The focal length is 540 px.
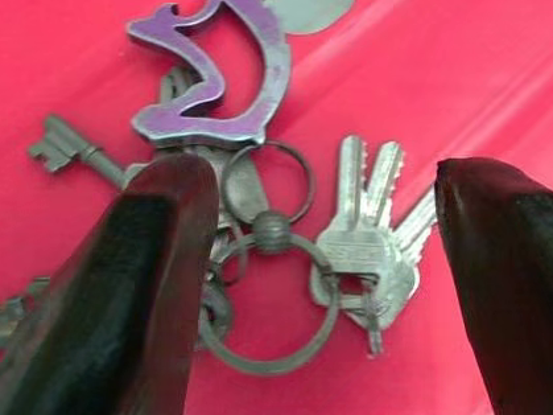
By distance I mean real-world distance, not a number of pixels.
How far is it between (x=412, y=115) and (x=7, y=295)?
118mm

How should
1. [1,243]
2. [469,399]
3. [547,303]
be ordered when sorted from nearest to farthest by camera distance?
[547,303] → [469,399] → [1,243]

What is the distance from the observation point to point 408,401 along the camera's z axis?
0.124 metres

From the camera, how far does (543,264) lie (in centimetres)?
6.2

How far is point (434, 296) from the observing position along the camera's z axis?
130 mm

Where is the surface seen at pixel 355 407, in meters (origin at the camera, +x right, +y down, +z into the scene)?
(0.018, 0.045, 0.124)

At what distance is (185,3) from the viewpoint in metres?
0.164

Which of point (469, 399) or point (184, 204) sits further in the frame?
point (469, 399)

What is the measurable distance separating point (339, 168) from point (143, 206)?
0.080 meters

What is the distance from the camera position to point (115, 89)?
0.156 meters

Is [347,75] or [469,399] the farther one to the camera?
[347,75]

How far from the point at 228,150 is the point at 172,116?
0.69 inches

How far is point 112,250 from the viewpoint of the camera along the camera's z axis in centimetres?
6.5

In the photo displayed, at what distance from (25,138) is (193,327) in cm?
9.9

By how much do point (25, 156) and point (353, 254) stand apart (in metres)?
0.095

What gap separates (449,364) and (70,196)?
0.107 meters

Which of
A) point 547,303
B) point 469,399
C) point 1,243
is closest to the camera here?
point 547,303

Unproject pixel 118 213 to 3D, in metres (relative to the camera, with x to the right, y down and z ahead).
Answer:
(-0.021, 0.001, 0.071)

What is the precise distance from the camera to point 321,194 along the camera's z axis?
0.141m

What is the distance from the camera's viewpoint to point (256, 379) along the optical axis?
0.127 metres

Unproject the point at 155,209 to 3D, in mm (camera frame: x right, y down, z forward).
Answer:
(-16, 0, 71)

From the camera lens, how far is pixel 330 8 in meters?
0.168
